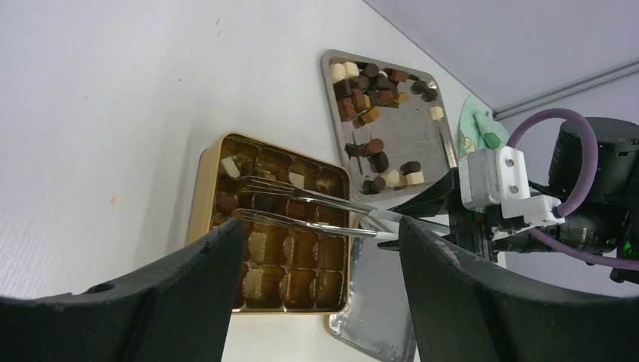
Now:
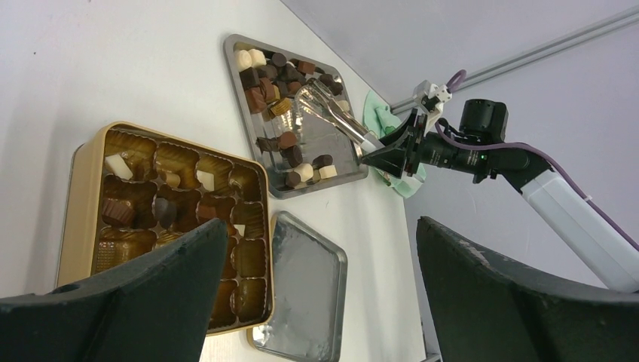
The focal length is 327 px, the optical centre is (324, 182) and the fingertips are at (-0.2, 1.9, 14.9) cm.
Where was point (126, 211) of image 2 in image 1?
[233, 203]
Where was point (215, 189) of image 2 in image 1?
[305, 189]
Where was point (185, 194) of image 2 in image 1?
[279, 192]
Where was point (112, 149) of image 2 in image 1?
[226, 153]
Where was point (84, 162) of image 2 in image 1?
[206, 163]
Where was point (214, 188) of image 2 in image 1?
[303, 189]
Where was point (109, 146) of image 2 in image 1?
[224, 150]
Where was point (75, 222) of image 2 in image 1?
[198, 209]
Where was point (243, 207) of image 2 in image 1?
[328, 207]
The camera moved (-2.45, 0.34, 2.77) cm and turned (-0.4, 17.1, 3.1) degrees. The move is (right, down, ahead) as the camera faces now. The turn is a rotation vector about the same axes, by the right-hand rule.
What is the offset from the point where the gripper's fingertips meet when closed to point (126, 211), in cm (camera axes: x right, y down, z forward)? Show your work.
Same point in image 1: (233, 203)
Lens distortion: small, but the parallax is too slight for a reliable depth
Depth ≈ 27.5 cm
Right of the camera ≈ -16.9 cm
Down from the camera ≈ 2.5 cm
Offset = (right, down, depth) - fingertips = (-16.9, 2.5, 27.5) - (-0.2, 1.9, 14.9) = (-16.7, 0.6, 12.6) cm
Is that point where the fingertips would close? no
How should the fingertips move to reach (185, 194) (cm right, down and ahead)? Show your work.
Same point in image 1: (279, 192)
Lens distortion: small
Corrected for the turn = (279, 192) rotated by (0.4, -17.1, -3.1) degrees = (173, 196)
Parallax in x = 173 - 185 = -12 px
Pixels from centre = 173 - 324 = -151 px
Depth = (focal length * move right - pixels from centre * move ahead) / parallax = (327 * (-2.45) - (-151) * 2.77) / (-12) = (-801.15 - (-418.27)) / (-12) = -382.88 / (-12) = 31.9 cm
Right of the camera = (x - centre x) * depth / focal length = (185 - 324) * 31.9 / 327 = -13.6 cm
Down from the camera = (y - centre y) * depth / focal length = (194 - 182) * 31.9 / 327 = 1.2 cm
Offset = (right, down, depth) - fingertips = (-13.6, 1.2, 31.9) - (-0.2, 1.9, 14.9) = (-13.4, -0.7, 17.0) cm
Is that point where the fingertips would close? no
